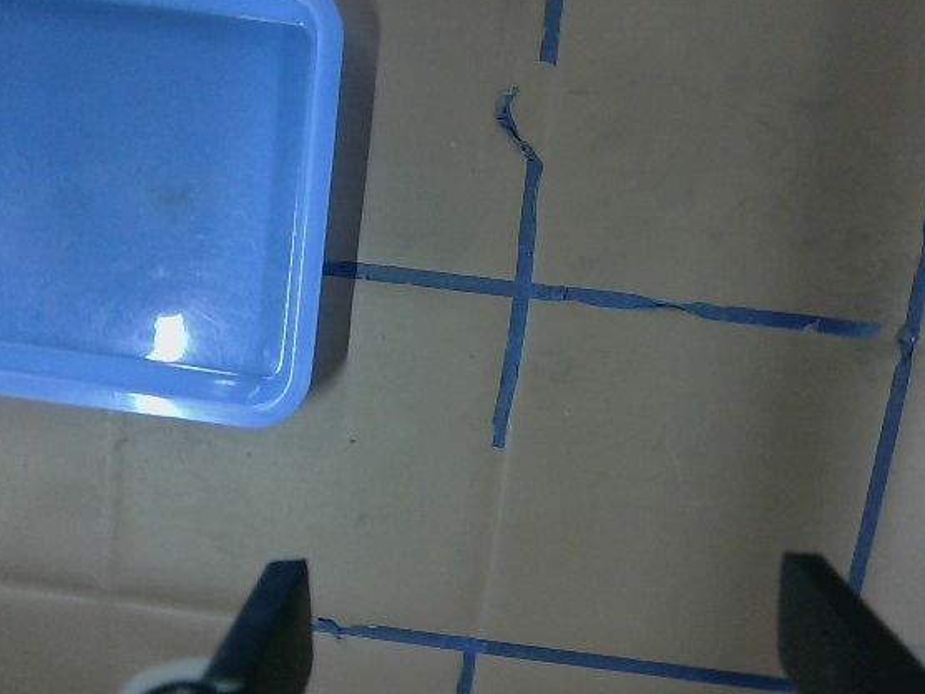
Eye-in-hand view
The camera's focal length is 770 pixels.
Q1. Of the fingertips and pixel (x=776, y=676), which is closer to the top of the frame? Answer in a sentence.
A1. The fingertips are closer to the top edge than pixel (x=776, y=676).

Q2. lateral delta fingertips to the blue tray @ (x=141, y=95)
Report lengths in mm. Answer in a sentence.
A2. The TCP must translate sideways to align with the blue tray, by 216mm to the left.

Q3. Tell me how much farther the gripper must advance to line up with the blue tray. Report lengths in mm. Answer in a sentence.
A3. The fingertips would come level with the blue tray after a forward move of 312mm.

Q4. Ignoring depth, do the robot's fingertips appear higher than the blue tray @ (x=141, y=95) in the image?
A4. No.

